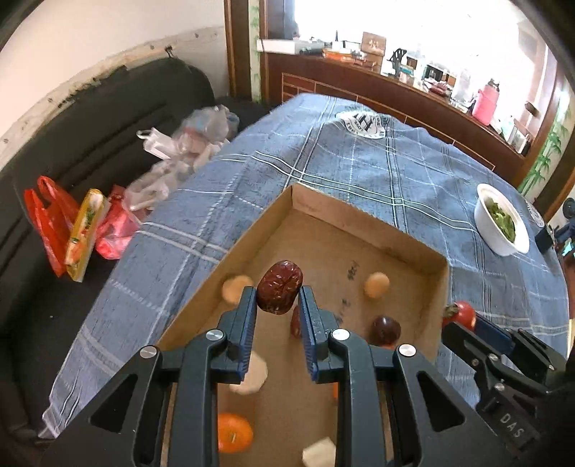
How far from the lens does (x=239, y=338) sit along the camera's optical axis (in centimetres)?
7.9

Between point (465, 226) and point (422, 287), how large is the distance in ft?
0.545

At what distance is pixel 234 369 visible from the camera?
67 mm

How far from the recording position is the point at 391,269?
0.731ft

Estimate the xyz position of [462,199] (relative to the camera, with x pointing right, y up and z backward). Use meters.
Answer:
(0.346, 0.068, -0.301)

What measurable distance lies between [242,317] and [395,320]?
6.80 inches

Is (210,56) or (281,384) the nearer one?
(281,384)

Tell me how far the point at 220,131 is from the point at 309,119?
1.516 feet

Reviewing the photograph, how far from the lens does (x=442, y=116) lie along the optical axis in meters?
0.506

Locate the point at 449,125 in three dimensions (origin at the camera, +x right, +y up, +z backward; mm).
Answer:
(584, 373, -510)

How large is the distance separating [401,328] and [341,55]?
34.52 inches

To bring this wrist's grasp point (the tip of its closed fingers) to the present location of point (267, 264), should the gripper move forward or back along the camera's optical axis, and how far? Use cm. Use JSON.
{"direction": "forward", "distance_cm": 9.6}

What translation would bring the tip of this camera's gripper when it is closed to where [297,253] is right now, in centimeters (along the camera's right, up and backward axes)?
(2.2, 1.6, -10.4)

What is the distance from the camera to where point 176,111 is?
821 millimetres

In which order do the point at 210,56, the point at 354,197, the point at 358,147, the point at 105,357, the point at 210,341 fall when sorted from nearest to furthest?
1. the point at 210,341
2. the point at 105,357
3. the point at 354,197
4. the point at 358,147
5. the point at 210,56

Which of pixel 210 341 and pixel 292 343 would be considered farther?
pixel 292 343

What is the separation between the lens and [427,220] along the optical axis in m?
0.267

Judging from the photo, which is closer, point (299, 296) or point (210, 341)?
point (210, 341)

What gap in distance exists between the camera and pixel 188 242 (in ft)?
0.738

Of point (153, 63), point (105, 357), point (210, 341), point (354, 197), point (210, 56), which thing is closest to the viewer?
point (210, 341)

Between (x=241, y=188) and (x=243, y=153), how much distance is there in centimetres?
7.8

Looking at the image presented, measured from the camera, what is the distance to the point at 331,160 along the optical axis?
33.3 cm

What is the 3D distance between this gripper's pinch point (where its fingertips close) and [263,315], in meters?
0.076

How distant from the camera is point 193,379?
2.17 inches

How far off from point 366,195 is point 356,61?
0.687m

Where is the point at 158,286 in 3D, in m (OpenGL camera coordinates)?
(-0.118, -0.051, -0.196)

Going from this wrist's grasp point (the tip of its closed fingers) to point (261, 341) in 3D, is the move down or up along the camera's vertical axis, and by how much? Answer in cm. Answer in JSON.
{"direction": "down", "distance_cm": 5.8}
